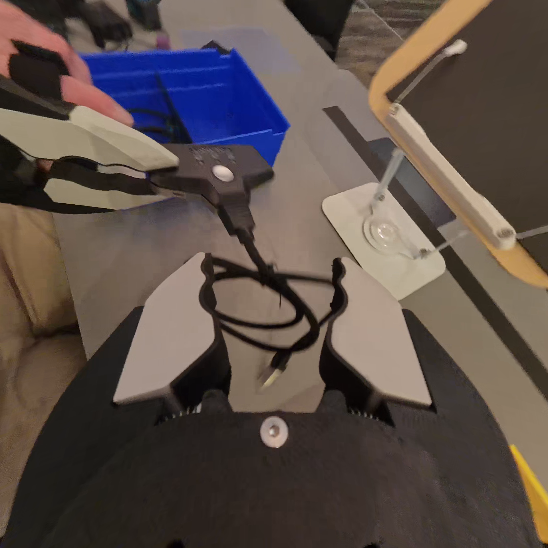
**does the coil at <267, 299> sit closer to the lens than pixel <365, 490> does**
no

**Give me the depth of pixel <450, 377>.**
64 mm

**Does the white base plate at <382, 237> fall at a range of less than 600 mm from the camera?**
yes

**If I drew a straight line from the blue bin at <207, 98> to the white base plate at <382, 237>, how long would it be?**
433 mm

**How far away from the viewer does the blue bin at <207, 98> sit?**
452 mm

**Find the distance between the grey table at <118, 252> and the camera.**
333 mm

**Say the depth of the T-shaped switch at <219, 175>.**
172 mm

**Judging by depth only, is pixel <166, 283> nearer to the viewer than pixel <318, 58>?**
yes

